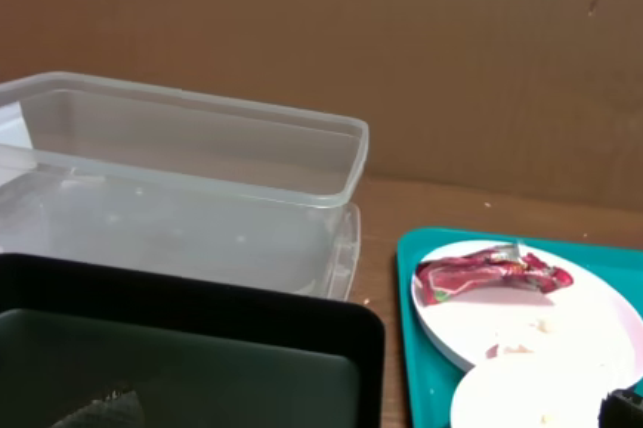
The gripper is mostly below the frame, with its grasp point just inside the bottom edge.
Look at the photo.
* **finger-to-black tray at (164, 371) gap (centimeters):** 25
